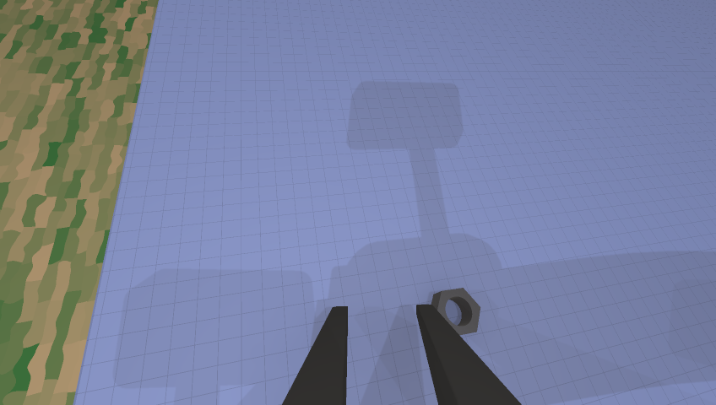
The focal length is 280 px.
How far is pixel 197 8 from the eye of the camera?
0.209 meters

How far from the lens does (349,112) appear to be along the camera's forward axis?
0.605ft

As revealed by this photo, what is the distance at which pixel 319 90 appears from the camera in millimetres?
189

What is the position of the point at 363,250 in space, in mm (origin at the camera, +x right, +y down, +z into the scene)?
(3, 25, 143)

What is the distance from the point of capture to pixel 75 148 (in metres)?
0.952

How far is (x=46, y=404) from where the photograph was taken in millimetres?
654

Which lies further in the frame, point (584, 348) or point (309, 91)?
point (309, 91)

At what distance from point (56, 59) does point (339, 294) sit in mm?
1660

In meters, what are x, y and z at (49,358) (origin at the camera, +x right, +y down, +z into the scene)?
(-0.769, 0.388, 0.693)

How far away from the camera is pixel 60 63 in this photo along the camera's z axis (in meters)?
1.102

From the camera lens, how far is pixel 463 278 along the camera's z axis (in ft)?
0.473

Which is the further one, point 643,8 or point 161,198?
point 643,8

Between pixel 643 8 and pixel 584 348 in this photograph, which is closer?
pixel 584 348

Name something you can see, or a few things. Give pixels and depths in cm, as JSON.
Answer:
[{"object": "nut", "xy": [464, 306], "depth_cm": 13.2}]

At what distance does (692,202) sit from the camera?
0.193 meters

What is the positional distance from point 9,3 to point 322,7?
190.5cm

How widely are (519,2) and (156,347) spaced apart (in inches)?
15.80

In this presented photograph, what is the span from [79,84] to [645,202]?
1.607 m
